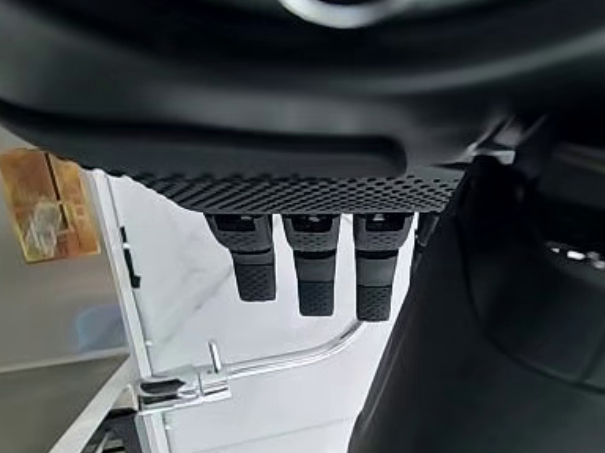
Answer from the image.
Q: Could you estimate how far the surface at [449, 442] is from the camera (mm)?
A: About 67 millimetres from the camera.
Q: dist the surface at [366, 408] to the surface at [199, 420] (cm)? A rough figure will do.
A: Somewhere around 62 centimetres.
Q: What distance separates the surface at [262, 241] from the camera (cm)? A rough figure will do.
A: Its depth is about 14 centimetres.
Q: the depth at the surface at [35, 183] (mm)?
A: Estimated at 514 millimetres.
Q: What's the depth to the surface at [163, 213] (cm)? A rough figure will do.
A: About 63 centimetres.
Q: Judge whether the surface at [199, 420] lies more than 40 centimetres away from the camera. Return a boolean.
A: true
